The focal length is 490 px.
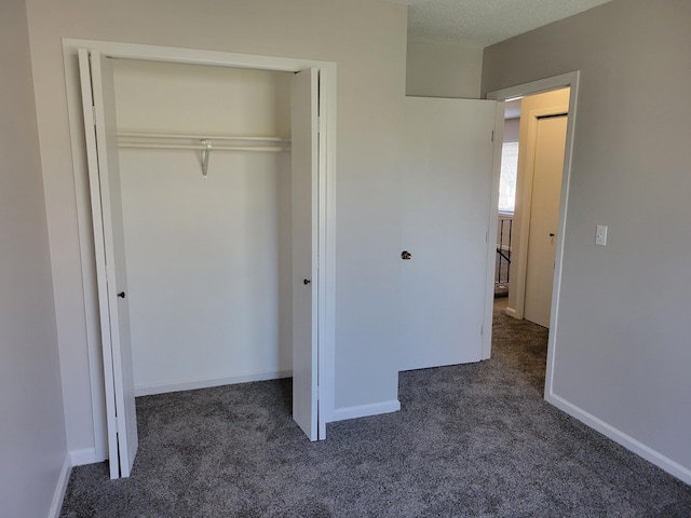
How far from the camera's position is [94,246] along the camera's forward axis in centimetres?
245

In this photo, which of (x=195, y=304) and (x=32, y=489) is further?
(x=195, y=304)

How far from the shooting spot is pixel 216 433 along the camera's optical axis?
2986 mm

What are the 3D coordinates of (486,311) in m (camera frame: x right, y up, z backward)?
(1.19, -0.44, -4.14)

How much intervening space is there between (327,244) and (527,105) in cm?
322

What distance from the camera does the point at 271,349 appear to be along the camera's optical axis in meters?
3.78

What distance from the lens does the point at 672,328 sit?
102 inches

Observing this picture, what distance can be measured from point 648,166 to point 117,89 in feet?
10.5

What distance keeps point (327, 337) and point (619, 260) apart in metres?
1.78

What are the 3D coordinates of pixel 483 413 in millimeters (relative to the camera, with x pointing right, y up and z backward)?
(915, -1029, -3252)

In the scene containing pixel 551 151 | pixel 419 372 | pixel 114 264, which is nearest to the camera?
pixel 114 264

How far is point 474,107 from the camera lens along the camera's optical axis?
3807 mm

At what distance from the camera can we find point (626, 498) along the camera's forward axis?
241 cm

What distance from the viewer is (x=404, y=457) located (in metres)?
2.76

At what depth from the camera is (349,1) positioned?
2789 millimetres

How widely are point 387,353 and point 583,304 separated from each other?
130cm

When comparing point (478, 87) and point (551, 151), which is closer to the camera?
point (478, 87)

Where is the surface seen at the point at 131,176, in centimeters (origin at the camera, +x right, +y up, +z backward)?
(-142, 55, -325)

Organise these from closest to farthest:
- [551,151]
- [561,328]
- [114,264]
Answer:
[114,264] → [561,328] → [551,151]

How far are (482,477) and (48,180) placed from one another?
2678 mm

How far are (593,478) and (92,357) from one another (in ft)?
8.92

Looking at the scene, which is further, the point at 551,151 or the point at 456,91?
the point at 551,151

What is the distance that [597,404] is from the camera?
3.05 m
